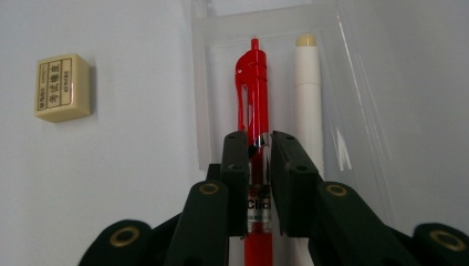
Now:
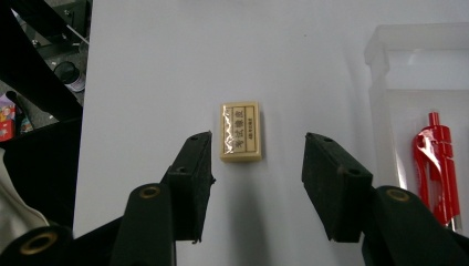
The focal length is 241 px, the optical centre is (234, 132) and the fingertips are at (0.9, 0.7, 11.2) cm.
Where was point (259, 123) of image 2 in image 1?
[82, 76]
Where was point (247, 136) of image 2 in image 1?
[62, 90]
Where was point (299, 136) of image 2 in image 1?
[130, 84]
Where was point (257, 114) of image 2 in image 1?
[75, 66]
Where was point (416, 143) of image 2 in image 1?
[236, 71]
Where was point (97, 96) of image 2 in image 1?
out of view
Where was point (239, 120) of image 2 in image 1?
[55, 75]
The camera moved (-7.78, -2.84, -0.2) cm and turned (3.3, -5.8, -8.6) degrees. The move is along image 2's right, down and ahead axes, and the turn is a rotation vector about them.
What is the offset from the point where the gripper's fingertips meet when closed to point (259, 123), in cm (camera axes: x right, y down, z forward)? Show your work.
In image 1: (82, 76)
Lens distortion: small
Without the rotation = (82, 76) rotated by (-3.3, 5.8, 8.6) degrees = (124, 74)
Parallax in x = 124 - 259 = -135 px
Pixels from centre = 124 - 234 = -110 px
Depth = (focal length * move right - pixels from centre * move ahead) / parallax = (241 * (-7.78) - (-110) * (-0.2)) / (-135) = (-1874.98 - 22) / (-135) = -1896.98 / (-135) = 14.1 cm
Right of the camera = (x - centre x) * depth / focal length = (259 - 234) * 14.1 / 241 = 1.5 cm
Down from the camera = (y - centre y) * depth / focal length = (123 - 132) * 14.1 / 241 = -0.5 cm
Offset = (right, down, depth) - fingertips = (1.5, -0.5, 14.1) - (0.9, 0.7, 11.2) = (0.6, -1.2, 2.9) cm
Between the fingers? no
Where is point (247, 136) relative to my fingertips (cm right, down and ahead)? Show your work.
In image 1: (62, 90)
Lens distortion: small
Without the rotation = (62, 90) rotated by (-3.3, 5.8, 8.6) degrees = (104, 85)
Parallax in x = 104 - 247 = -143 px
Pixels from centre = 104 - 234 = -130 px
Depth = (focal length * move right - pixels from centre * move ahead) / parallax = (241 * (-7.78) - (-130) * (-0.2)) / (-143) = (-1874.98 - 26) / (-143) = -1900.98 / (-143) = 13.3 cm
Right of the camera = (x - centre x) * depth / focal length = (247 - 234) * 13.3 / 241 = 0.7 cm
Down from the camera = (y - centre y) * depth / focal length = (136 - 132) * 13.3 / 241 = 0.2 cm
Offset = (right, down, depth) - fingertips = (0.7, 0.2, 13.3) - (0.9, 0.7, 11.2) = (-0.2, -0.5, 2.1) cm
Between the fingers? no
